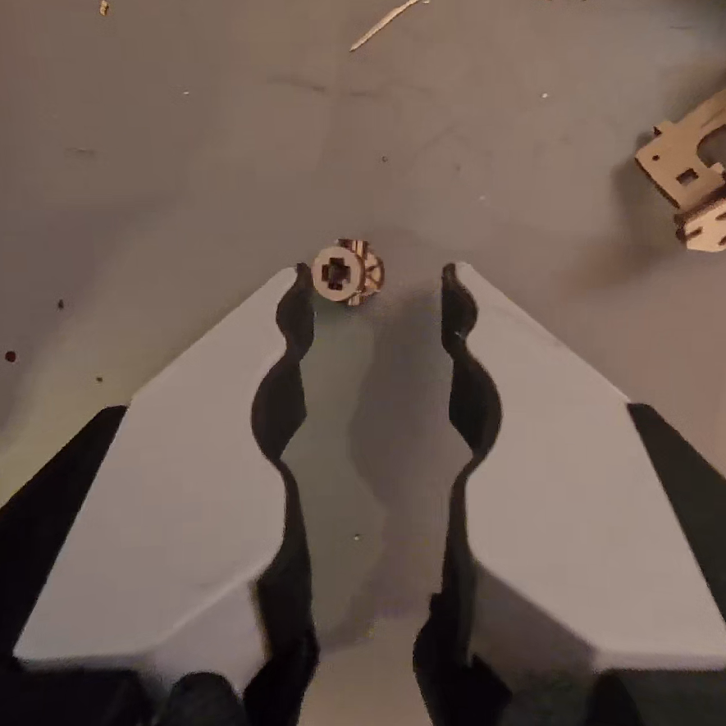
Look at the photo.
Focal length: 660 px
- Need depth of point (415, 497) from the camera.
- 168 millimetres.
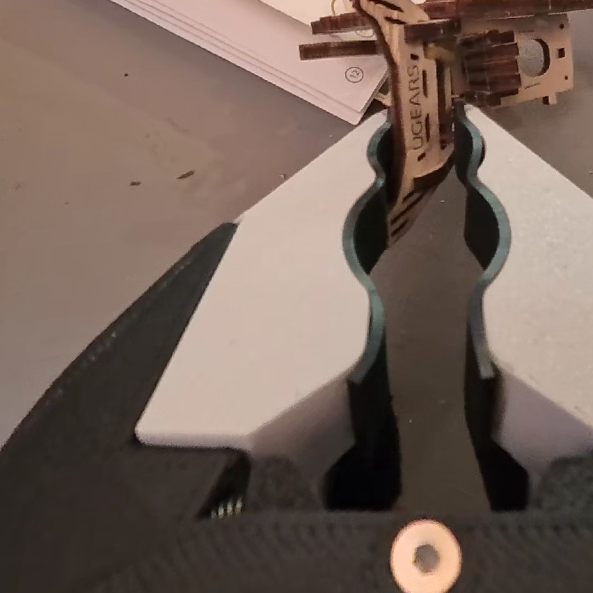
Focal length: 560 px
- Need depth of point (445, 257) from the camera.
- 179 millimetres.
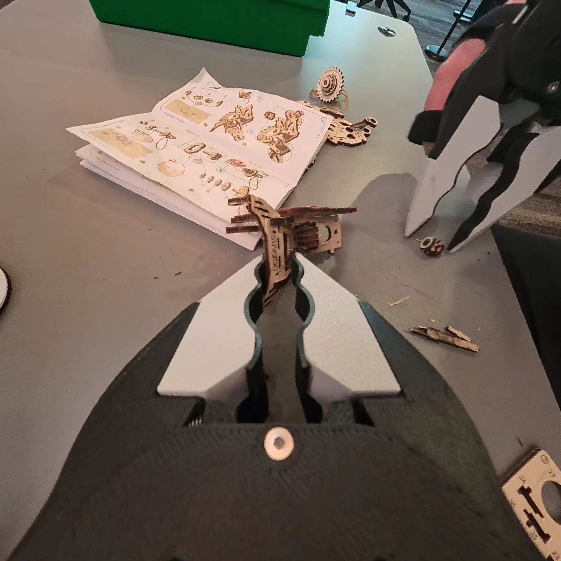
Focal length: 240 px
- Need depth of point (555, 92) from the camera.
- 144 millimetres.
